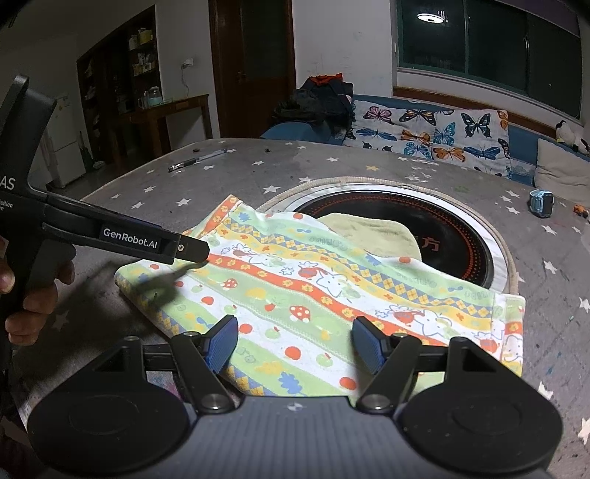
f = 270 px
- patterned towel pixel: (313, 291)
